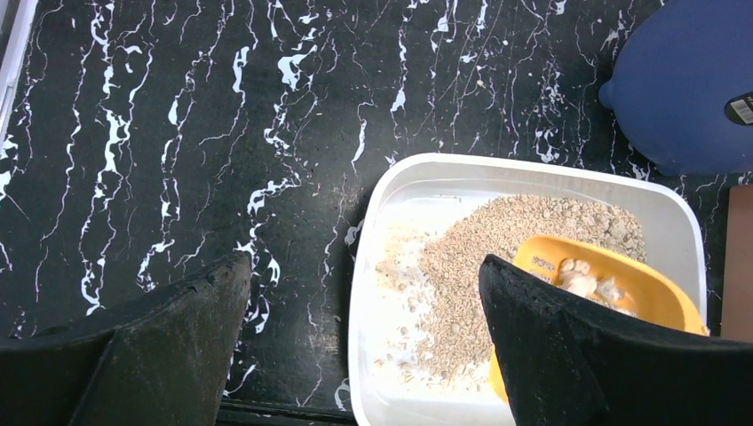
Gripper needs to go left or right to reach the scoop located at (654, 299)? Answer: right
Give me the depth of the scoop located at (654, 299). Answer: 0.221 meters
